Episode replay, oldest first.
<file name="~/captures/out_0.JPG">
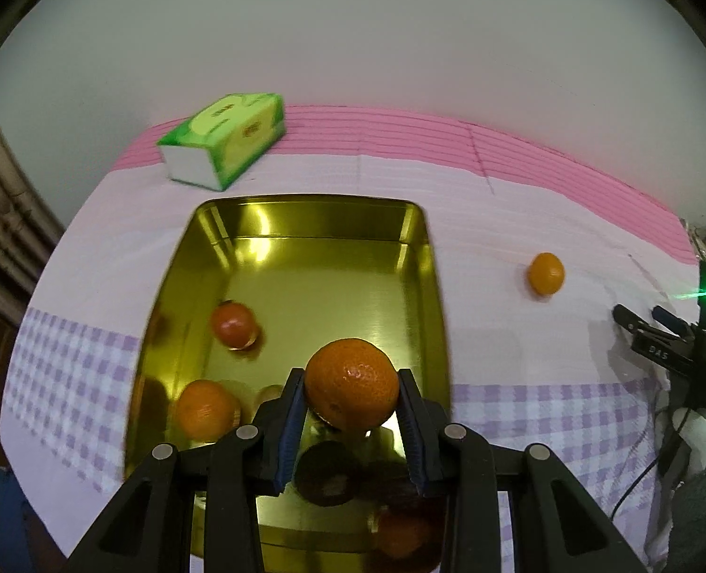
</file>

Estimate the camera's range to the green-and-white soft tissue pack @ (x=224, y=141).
Roughly 243 mm from the viewpoint.
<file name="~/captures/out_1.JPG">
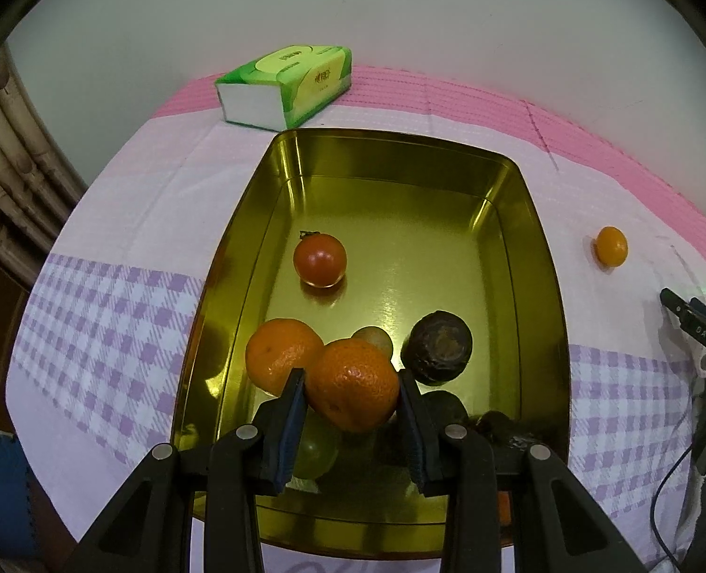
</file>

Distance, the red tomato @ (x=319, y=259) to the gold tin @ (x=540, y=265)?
Roughly 127 mm in a straight line.
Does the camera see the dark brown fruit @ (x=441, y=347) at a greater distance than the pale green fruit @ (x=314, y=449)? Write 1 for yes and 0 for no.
1
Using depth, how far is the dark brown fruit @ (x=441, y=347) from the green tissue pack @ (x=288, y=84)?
Roughly 250 mm.
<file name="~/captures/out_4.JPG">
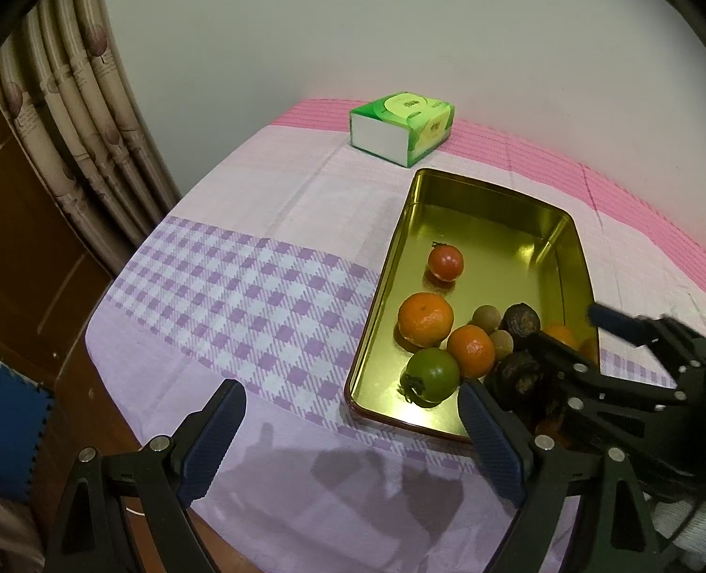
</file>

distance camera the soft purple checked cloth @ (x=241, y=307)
Its depth is about 239 mm.
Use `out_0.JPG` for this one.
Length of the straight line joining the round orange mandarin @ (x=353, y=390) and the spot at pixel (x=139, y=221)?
Straight line: 310 mm.
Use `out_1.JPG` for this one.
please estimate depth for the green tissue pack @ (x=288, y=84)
Depth: 213 mm.
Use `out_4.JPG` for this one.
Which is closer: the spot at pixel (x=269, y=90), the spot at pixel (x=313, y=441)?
The spot at pixel (x=313, y=441) is in front.
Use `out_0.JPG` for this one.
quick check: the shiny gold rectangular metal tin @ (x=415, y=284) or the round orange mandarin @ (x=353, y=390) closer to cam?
The round orange mandarin is nearer the lens.
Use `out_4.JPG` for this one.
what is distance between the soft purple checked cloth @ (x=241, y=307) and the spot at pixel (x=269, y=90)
It comes to 550 mm.
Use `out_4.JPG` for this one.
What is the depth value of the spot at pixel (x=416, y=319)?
Roughly 195 mm from the viewpoint.
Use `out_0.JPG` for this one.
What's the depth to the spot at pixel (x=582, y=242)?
I'd estimate 261 mm.
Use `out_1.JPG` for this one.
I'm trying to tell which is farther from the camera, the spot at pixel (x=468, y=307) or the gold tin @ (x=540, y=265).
The spot at pixel (x=468, y=307) is further.
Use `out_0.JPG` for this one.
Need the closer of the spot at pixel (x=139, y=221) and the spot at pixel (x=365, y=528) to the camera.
The spot at pixel (x=365, y=528), it seems.
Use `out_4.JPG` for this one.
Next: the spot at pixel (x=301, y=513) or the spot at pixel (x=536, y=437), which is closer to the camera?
Closer: the spot at pixel (x=536, y=437)
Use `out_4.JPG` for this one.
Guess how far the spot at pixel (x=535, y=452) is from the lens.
Roughly 62 mm from the viewpoint.
